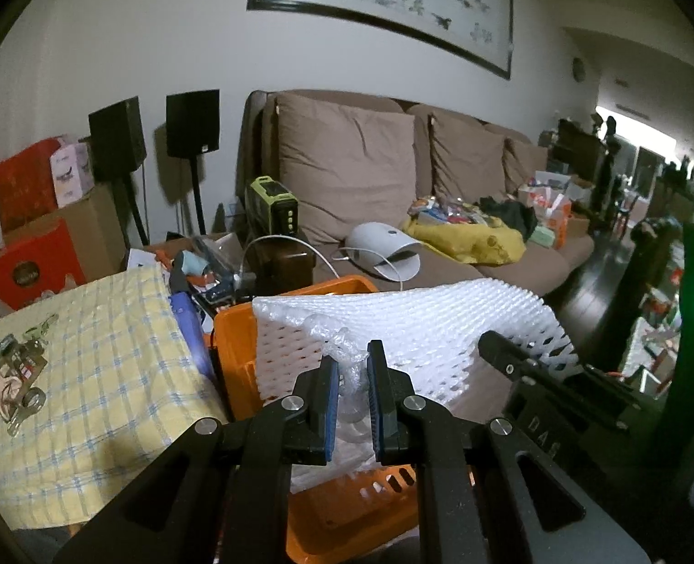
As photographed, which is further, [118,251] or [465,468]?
[118,251]

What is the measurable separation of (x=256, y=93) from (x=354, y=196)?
573 millimetres

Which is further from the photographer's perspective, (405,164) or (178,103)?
(405,164)

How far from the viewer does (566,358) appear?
11.5cm

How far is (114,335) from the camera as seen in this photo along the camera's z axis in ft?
0.854

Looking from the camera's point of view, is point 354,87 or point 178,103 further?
point 354,87

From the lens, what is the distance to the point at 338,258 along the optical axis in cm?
78.2

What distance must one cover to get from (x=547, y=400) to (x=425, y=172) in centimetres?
116.2

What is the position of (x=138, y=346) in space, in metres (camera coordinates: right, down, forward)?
(-0.242, 0.076, 0.255)

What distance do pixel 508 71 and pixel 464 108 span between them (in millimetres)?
615

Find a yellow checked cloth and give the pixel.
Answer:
(102,371)

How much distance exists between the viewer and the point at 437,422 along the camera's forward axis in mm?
69

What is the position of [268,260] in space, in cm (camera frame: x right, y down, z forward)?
(-13.6, -3.7, 47.3)

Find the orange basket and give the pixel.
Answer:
(238, 347)

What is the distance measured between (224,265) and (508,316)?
64.7 centimetres

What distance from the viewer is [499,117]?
57.69 inches

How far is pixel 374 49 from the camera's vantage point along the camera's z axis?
940mm

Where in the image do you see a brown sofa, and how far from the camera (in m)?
(354, 174), 0.867 m

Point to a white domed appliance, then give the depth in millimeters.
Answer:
(386,251), 678 millimeters

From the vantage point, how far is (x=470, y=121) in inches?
46.65

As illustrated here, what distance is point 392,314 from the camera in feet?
0.541
